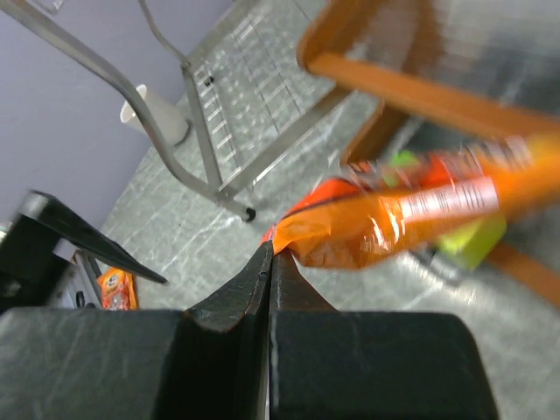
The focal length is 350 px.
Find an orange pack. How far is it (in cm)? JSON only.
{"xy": [117, 282], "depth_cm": 62.0}
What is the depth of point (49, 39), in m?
0.273
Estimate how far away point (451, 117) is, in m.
0.202
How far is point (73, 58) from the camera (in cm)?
28.8
